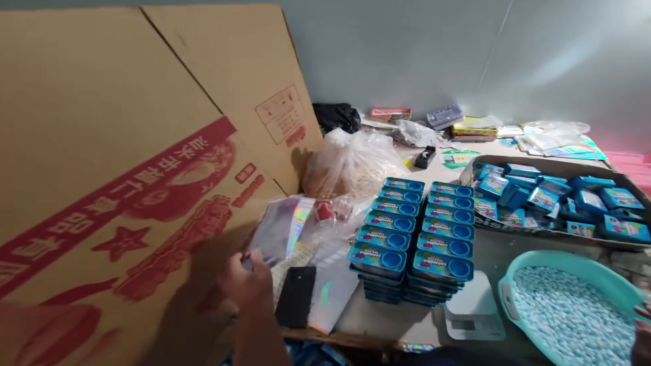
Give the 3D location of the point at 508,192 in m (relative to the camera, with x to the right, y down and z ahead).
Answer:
(0.589, 0.049, 0.573)

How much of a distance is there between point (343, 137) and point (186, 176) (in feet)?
1.429

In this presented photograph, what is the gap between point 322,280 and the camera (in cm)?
68.5

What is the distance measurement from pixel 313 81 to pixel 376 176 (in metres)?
0.854

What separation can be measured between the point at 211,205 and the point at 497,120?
1.271 meters

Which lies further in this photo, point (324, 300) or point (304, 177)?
point (304, 177)

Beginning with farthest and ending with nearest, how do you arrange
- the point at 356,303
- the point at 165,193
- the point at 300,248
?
1. the point at 300,248
2. the point at 356,303
3. the point at 165,193

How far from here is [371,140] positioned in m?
0.808

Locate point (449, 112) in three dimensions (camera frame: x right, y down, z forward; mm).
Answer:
(621, -482, 936)

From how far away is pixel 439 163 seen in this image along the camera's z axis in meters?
0.890

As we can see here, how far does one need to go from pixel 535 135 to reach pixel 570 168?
425mm

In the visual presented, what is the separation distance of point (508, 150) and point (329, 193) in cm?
90.5

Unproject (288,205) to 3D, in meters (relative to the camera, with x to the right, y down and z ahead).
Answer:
(-0.087, 0.074, 0.614)

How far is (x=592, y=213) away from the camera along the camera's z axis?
1.628 feet

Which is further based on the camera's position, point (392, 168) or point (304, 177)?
point (304, 177)

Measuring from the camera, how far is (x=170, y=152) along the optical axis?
45.5 centimetres

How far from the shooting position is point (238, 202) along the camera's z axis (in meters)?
0.625

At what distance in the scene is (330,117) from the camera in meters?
1.063

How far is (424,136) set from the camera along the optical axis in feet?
3.038

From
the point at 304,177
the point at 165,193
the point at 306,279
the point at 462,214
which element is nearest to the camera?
the point at 462,214

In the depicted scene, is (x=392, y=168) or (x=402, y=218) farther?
(x=392, y=168)

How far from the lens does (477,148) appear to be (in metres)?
0.914

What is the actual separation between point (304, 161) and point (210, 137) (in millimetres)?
411
